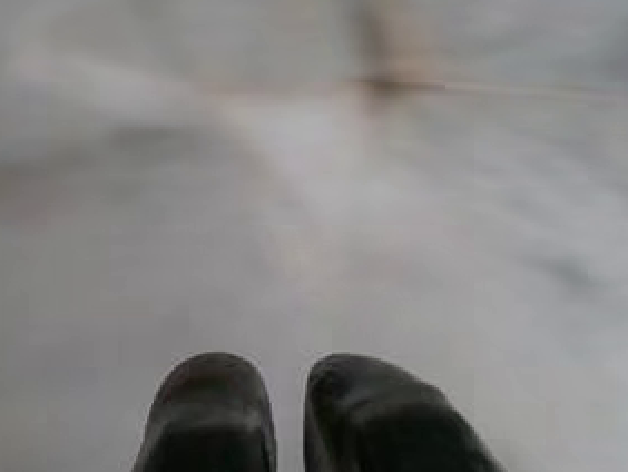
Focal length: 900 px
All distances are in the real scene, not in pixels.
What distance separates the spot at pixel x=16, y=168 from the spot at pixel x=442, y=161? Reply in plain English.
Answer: The distance from the spot at pixel x=16, y=168 to the spot at pixel x=442, y=161 is 0.368m.
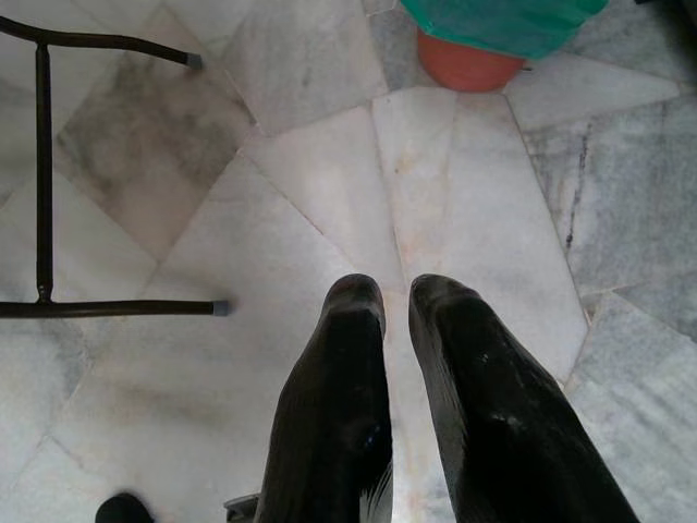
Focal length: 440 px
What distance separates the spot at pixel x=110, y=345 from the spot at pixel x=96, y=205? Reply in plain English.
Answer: The distance from the spot at pixel x=110, y=345 to the spot at pixel x=96, y=205 is 0.250m.
